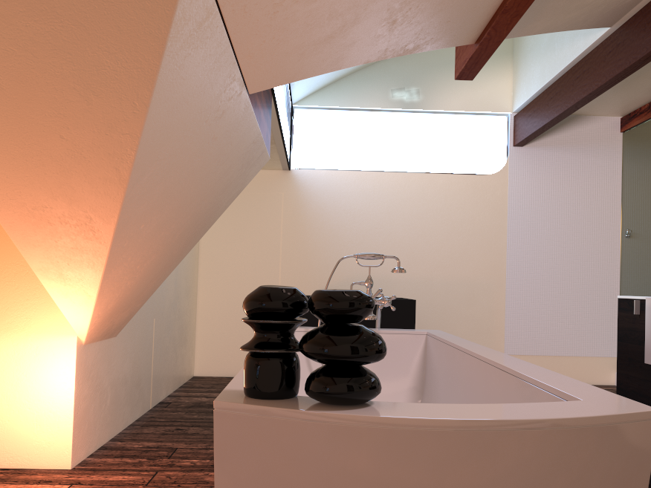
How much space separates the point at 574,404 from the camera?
3.94 feet

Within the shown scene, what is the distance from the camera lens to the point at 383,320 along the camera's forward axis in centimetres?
490

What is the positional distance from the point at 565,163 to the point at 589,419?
5.47 meters

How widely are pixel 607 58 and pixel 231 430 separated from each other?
3943mm

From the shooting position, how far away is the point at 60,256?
94.5 inches

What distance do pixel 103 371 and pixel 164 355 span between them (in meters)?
1.38

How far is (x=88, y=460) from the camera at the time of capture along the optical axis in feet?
10.2

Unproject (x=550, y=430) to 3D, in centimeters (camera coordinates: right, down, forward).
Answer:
(37, 31, 107)

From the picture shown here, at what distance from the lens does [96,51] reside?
5.31ft

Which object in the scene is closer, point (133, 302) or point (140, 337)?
point (133, 302)

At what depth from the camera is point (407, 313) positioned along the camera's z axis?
4907 mm

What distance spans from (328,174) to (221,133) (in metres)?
3.64

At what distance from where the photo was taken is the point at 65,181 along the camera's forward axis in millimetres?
2032

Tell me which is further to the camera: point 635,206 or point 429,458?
point 635,206

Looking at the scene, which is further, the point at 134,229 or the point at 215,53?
the point at 134,229

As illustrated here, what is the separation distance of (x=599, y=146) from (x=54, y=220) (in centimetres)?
533

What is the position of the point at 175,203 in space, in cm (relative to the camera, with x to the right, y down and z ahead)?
(-60, -16, 265)

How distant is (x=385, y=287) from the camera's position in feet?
19.8

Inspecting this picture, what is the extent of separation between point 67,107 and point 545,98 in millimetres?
4414

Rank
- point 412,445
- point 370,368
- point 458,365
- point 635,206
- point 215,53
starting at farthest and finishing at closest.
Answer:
point 635,206 > point 370,368 > point 458,365 > point 215,53 > point 412,445

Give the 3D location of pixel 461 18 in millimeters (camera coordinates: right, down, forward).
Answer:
(575, -953, 2819)

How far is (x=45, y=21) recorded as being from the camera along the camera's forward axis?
5.08ft

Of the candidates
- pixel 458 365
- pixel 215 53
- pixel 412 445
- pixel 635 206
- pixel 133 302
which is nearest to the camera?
pixel 412 445
